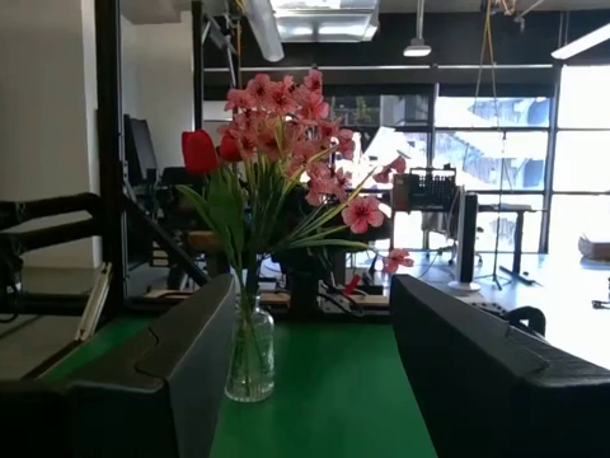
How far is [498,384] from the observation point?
0.066 metres

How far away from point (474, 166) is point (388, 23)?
1.847 metres

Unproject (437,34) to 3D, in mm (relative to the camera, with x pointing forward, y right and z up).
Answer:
(4585, 1449, 2123)

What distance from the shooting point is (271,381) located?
20.23 inches

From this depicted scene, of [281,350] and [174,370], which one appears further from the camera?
[281,350]

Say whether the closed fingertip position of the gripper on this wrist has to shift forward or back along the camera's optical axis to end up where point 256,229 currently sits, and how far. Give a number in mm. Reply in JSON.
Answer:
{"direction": "forward", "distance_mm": 356}

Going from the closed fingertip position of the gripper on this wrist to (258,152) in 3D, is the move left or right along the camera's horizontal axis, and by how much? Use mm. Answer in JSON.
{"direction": "left", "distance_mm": 52}

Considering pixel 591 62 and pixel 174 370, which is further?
pixel 591 62

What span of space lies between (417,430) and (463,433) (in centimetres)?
42.1

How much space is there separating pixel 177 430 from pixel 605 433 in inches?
2.15

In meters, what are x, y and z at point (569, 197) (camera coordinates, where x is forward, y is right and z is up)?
(4.650, 2.894, 0.341)

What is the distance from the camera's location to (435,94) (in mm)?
4662

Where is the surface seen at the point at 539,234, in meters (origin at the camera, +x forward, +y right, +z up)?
(4.742, 2.615, -0.063)

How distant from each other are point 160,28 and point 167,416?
202.19 inches

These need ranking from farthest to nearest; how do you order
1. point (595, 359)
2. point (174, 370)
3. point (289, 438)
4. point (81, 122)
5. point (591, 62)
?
point (591, 62)
point (81, 122)
point (595, 359)
point (289, 438)
point (174, 370)

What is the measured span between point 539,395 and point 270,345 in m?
0.473

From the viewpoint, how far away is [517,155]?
15.297ft

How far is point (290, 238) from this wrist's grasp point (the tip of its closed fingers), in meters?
0.430

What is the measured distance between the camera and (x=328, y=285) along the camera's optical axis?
793 millimetres

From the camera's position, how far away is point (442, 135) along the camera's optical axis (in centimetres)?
469.6

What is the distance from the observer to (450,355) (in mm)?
80

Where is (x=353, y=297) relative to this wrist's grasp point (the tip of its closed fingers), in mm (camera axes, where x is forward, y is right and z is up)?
(741, 93, -120)

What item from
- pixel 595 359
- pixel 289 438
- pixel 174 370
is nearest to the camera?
pixel 174 370

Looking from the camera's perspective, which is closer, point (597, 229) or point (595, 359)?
point (595, 359)

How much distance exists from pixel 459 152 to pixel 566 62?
55.38 inches

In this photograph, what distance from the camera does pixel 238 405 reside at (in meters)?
0.485

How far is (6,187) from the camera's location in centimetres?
399.9
